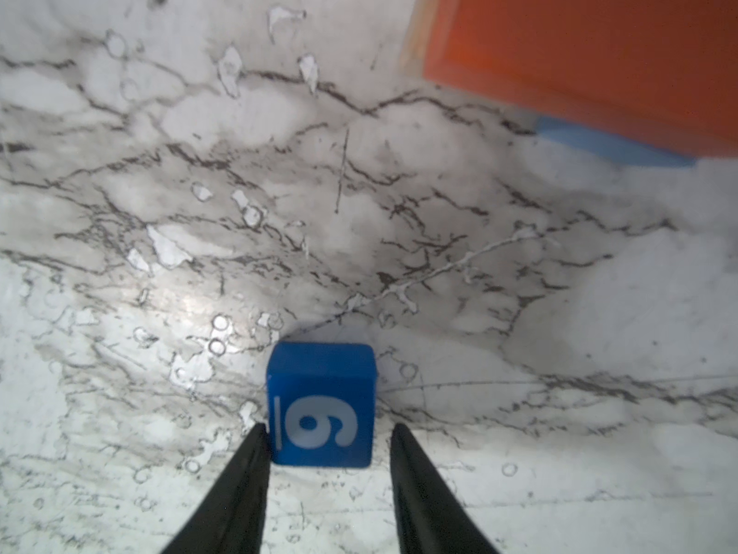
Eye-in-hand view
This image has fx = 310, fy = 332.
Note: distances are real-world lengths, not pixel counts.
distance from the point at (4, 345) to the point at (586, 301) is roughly 7.0 inches
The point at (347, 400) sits 3.3 inches from the camera.
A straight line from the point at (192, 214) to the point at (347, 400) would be 2.5 inches long.
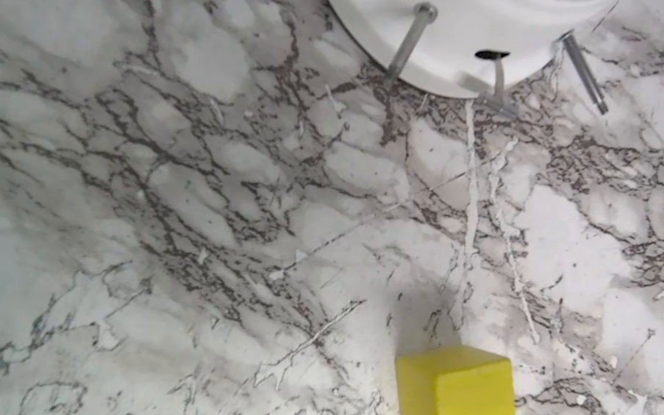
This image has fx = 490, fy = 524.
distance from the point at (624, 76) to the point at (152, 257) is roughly 8.3 inches
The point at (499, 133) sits 7.8 inches from the camera.
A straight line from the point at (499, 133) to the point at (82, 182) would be 5.9 inches long.
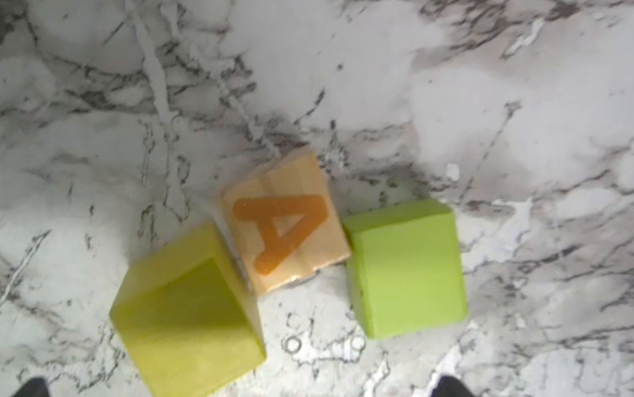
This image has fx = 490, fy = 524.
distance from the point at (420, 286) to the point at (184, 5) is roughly 4.0 inches
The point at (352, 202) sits 6.1 inches from the camera.
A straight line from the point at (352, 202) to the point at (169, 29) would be 2.9 inches long.
